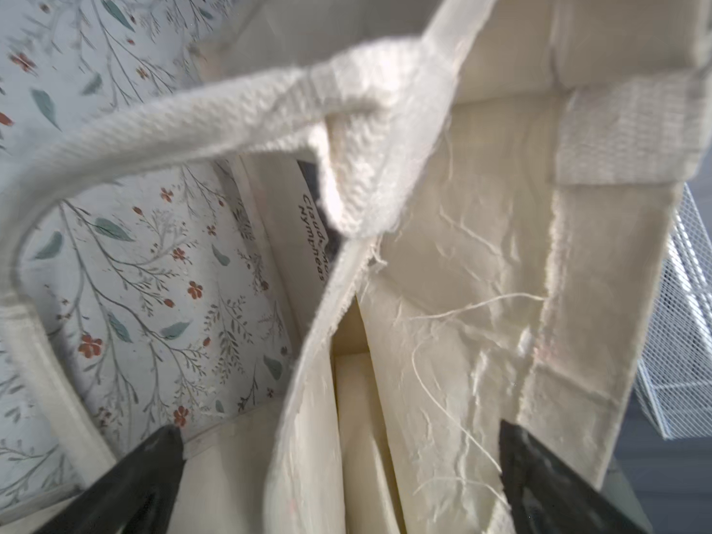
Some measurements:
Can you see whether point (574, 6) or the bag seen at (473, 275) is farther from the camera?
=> The bag seen at (473, 275).
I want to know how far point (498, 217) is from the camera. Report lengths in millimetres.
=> Around 135 millimetres.
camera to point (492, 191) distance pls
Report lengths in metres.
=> Around 0.134 metres.
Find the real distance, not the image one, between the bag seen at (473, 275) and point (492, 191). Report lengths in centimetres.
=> Around 3.7 centimetres.
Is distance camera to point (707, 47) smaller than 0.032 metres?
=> No.
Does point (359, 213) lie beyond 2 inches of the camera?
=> Yes.
